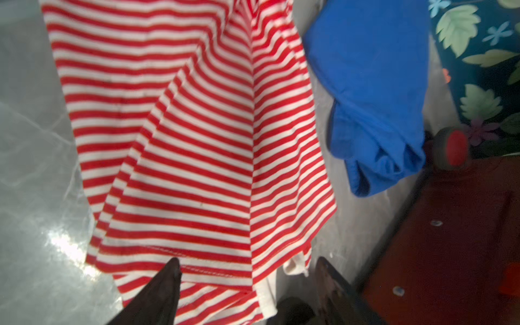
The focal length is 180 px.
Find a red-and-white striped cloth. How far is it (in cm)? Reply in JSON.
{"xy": [197, 141], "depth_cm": 13.8}
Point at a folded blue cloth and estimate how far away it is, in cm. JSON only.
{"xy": [371, 84], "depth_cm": 21.5}
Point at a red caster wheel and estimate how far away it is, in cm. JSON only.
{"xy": [455, 149], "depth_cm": 24.1}
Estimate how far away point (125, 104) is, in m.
0.123
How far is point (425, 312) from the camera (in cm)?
16.5
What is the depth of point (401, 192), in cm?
27.2
